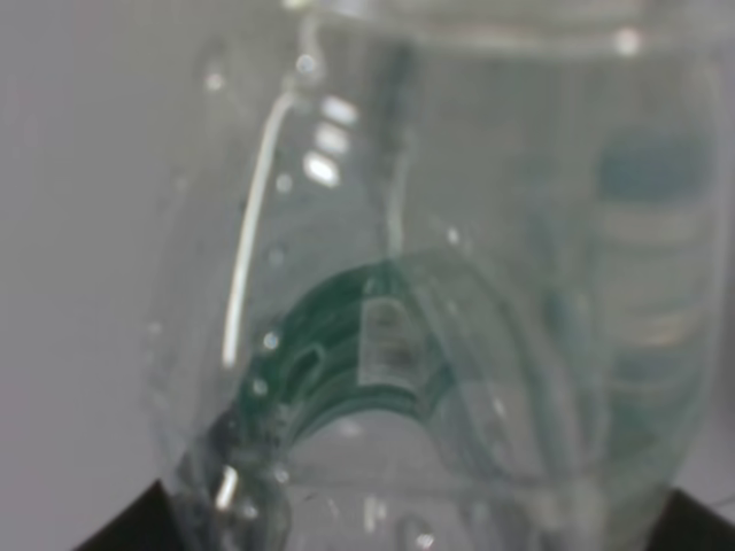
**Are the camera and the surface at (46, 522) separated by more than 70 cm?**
No

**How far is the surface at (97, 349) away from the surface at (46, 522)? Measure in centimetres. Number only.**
8.0

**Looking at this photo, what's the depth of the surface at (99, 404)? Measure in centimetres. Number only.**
29.6

